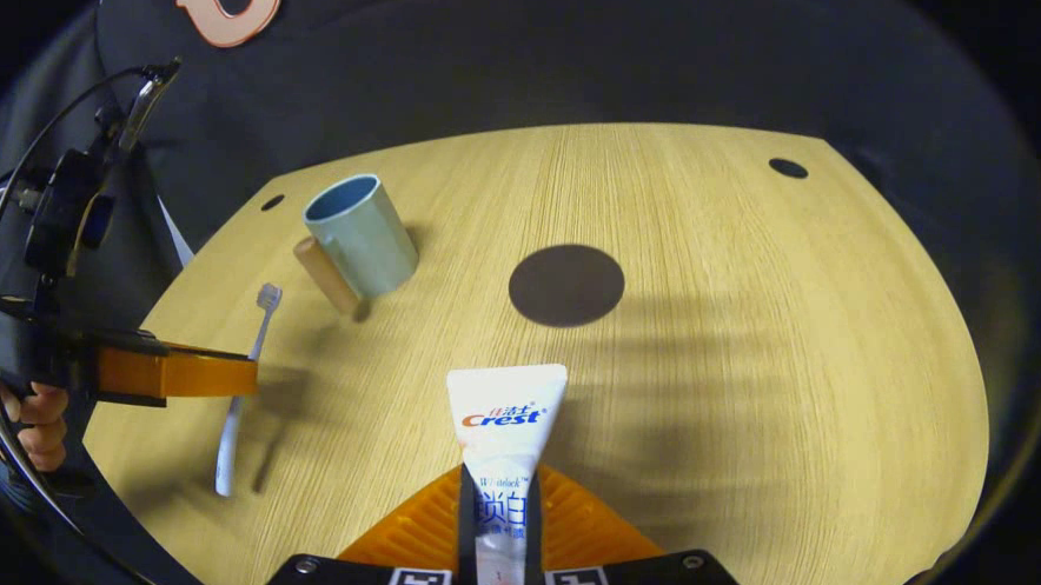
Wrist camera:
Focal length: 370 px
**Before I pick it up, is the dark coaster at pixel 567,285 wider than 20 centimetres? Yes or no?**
No

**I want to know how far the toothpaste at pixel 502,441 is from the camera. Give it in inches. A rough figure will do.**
5

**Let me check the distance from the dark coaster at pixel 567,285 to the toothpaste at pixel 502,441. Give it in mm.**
212

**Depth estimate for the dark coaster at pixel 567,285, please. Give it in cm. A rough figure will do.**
32

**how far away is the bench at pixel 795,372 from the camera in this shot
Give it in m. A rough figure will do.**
0.21

